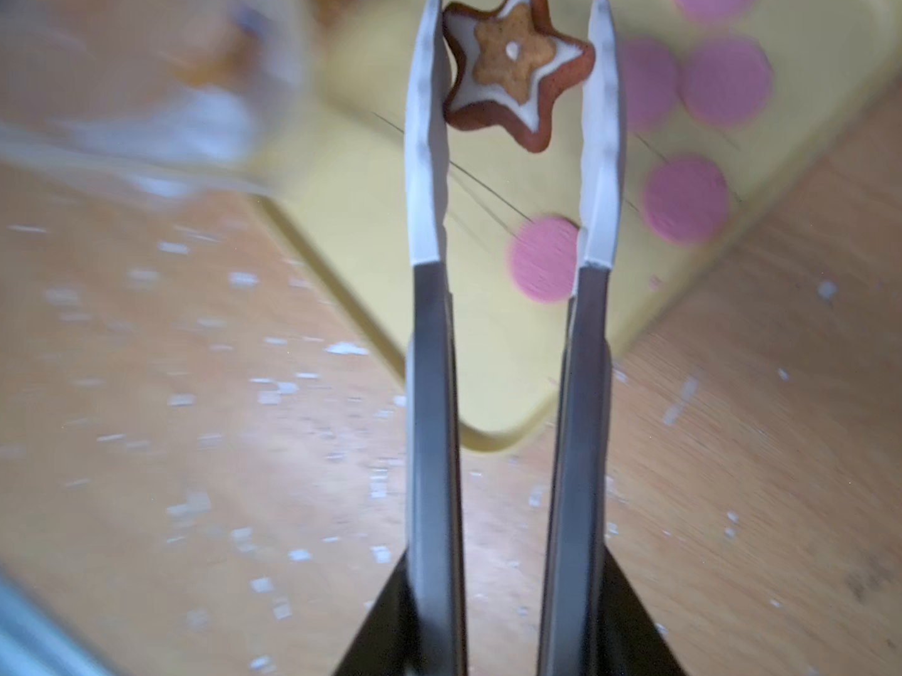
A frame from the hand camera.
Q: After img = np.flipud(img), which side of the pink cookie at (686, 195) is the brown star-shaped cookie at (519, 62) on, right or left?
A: left
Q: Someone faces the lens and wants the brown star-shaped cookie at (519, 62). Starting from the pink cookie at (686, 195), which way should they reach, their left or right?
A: right
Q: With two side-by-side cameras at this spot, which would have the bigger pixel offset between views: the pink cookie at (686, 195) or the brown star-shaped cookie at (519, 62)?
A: the brown star-shaped cookie
